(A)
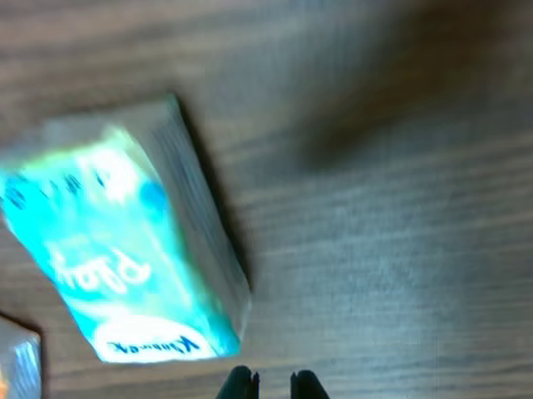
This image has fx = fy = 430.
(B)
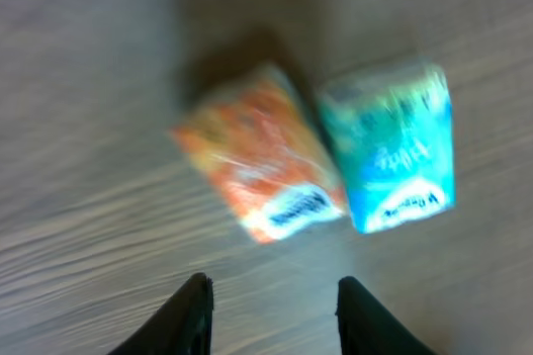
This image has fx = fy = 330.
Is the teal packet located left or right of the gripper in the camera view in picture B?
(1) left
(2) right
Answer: (2)
